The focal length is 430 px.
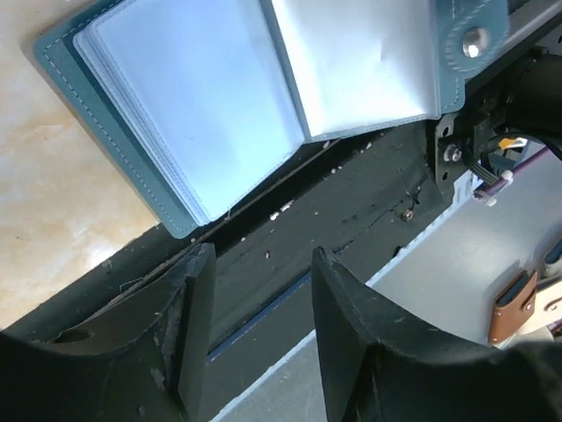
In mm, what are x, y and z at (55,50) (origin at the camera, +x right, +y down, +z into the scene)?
(-74, -53, 134)

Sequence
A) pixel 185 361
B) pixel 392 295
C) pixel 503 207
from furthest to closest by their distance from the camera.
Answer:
pixel 503 207 → pixel 392 295 → pixel 185 361

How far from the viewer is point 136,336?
71 millimetres

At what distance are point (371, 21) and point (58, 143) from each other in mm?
125

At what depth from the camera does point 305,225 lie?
0.261 m

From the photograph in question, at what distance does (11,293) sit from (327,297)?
134 millimetres

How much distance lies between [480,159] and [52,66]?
11.89 inches

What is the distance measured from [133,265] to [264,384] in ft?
0.509

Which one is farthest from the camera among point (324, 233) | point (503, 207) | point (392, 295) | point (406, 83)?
point (503, 207)

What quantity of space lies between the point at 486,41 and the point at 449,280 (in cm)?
33.9

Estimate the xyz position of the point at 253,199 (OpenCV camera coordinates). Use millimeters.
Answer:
(-15, -6, 238)

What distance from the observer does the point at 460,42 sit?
14.8 cm

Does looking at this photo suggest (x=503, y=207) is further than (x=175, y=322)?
Yes

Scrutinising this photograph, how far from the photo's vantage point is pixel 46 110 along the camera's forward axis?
14.4cm

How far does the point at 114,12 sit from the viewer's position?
13.2 centimetres

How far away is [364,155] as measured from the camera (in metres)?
0.266

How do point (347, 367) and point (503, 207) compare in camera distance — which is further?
point (503, 207)

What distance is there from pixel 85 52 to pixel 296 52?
84 mm

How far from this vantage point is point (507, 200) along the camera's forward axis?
0.445m

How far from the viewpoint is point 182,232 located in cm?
19.4

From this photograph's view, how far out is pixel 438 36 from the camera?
5.90 inches

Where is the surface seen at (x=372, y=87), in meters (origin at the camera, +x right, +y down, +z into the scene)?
(0.038, -0.052, 0.180)

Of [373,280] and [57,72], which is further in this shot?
[373,280]
